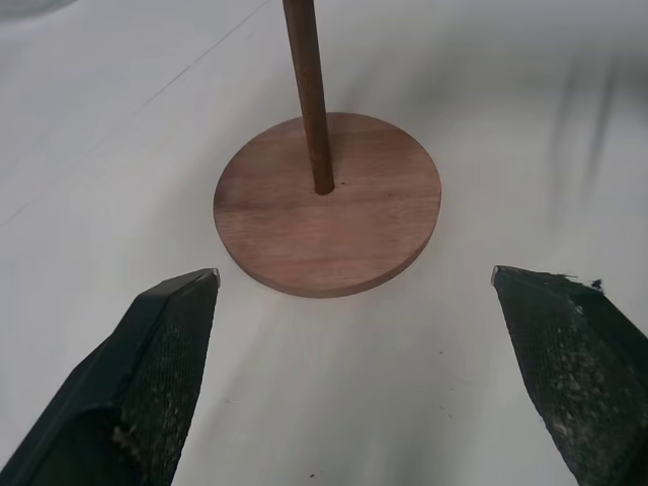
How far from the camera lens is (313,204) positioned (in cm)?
23.5

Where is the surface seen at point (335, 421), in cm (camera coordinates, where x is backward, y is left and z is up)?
(-17.6, -0.5, -7.9)

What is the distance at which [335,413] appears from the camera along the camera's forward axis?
178 millimetres

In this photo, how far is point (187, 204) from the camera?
255 mm

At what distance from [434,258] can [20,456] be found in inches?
7.59

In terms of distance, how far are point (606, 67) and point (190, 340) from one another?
341 mm

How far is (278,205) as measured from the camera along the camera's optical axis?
238mm

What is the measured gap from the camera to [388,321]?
200 millimetres

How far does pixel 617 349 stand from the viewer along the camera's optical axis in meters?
0.062

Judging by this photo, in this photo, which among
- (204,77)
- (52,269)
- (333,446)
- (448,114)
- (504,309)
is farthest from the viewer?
(204,77)

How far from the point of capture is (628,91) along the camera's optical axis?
271mm

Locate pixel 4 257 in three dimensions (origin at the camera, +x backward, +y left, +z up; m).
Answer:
(-0.248, 0.202, -0.008)

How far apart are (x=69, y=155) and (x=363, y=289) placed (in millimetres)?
246

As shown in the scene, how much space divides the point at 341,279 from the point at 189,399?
0.131 metres

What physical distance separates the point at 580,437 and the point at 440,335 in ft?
0.404

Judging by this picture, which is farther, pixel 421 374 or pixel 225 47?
pixel 225 47

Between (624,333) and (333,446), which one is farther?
(333,446)

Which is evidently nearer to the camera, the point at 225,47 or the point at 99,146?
the point at 99,146

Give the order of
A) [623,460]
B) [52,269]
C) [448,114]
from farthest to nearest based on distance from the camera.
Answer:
[448,114] > [52,269] > [623,460]

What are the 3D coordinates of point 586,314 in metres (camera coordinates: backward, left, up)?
(-0.069, -0.046, -0.012)

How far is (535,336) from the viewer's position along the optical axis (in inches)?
3.30

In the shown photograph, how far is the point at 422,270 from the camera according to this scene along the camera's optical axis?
0.700 ft
